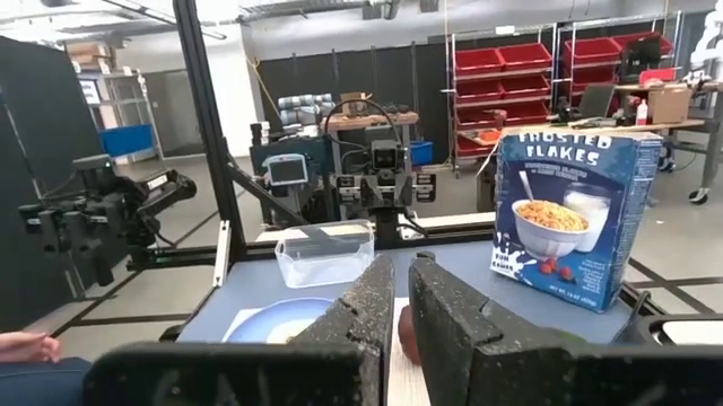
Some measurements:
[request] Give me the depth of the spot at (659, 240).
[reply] 246.2 centimeters.
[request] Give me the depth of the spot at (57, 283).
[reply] 242.7 centimeters.
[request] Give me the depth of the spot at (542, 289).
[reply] 60.3 centimeters.
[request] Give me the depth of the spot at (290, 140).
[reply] 283.7 centimeters.
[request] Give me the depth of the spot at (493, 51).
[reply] 413.1 centimeters.
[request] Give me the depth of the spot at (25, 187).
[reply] 225.2 centimeters.
